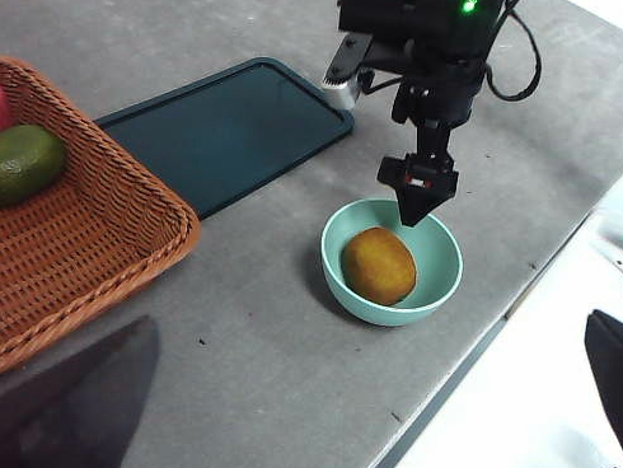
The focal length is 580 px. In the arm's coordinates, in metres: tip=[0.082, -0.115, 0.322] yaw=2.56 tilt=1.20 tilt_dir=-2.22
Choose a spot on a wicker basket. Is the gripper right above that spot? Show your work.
Wicker basket: pixel (73, 252)
Going straight down, the gripper lands: below the picture
Gap right in the picture ≈ -0.195 m
Gap up in the picture ≈ 0.240 m
Picture right, in the arm's axes = (cos(yaw), sin(yaw)) = (cos(2.56), sin(2.56)) = (-0.836, 0.549)
Picture up, in the arm's axes = (-sin(yaw), cos(yaw)) = (-0.549, -0.836)
Move = gap right · picture right + gap up · picture up = -0.195 · (-0.836, 0.549) + 0.240 · (-0.549, -0.836) = (0.031, -0.308) m
New position = tip + move = (0.082, -0.115) + (0.031, -0.308) = (0.113, -0.423) m
Length of the move = √(0.031² + (-0.308)²) = 0.310 m
Lined up (within 0.02 m)? 0.310 ≥ 0.02, so no
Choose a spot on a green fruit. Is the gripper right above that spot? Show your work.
Green fruit: pixel (8, 164)
Going straight down, the gripper lands: below the picture
Gap right in the picture ≈ -0.250 m
Gap up in the picture ≈ 0.278 m
Picture right, in the arm's axes = (cos(yaw), sin(yaw)) = (cos(2.56), sin(2.56)) = (-0.836, 0.549)
Picture up, in the arm's axes = (-sin(yaw), cos(yaw)) = (-0.549, -0.836)
Move = gap right · picture right + gap up · picture up = -0.250 · (-0.836, 0.549) + 0.278 · (-0.549, -0.836) = (0.056, -0.370) m
New position = tip + move = (0.082, -0.115) + (0.056, -0.370) = (0.138, -0.485) m
Length of the move = √(0.056² + (-0.370)²) = 0.374 m
Lined up (within 0.02 m)? 0.374 ≥ 0.02, so no
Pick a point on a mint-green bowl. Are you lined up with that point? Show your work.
Mint-green bowl: pixel (436, 266)
Going straight down, the gripper lands: below the picture
Gap right in the picture ≈ 0.103 m
Gap up in the picture ≈ 0.259 m
Picture right, in the arm's axes = (cos(yaw), sin(yaw)) = (cos(2.56), sin(2.56)) = (-0.836, 0.549)
Picture up, in the arm's axes = (-sin(yaw), cos(yaw)) = (-0.549, -0.836)
Move = gap right · picture right + gap up · picture up = 0.103 · (-0.836, 0.549) + 0.259 · (-0.549, -0.836) = (-0.228, -0.160) m
New position = tip + move = (0.082, -0.115) + (-0.228, -0.160) = (-0.146, -0.275) m
Length of the move = √((-0.228)² + (-0.160)²) = 0.279 m
Lined up (within 0.02 m)? 0.279 ≥ 0.02, so no
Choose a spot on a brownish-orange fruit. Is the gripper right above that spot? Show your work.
Brownish-orange fruit: pixel (380, 266)
Going straight down, the gripper lands: below the picture
Gap right in the picture ≈ 0.051 m
Gap up in the picture ≈ 0.242 m
Picture right, in the arm's axes = (cos(yaw), sin(yaw)) = (cos(2.56), sin(2.56)) = (-0.836, 0.549)
Picture up, in the arm's axes = (-sin(yaw), cos(yaw)) = (-0.549, -0.836)
Move = gap right · picture right + gap up · picture up = 0.051 · (-0.836, 0.549) + 0.242 · (-0.549, -0.836) = (-0.175, -0.174) m
New position = tip + move = (0.082, -0.115) + (-0.175, -0.174) = (-0.093, -0.289) m
Length of the move = √((-0.175)² + (-0.174)²) = 0.247 m
Lined up (within 0.02 m)? 0.247 ≥ 0.02, so no
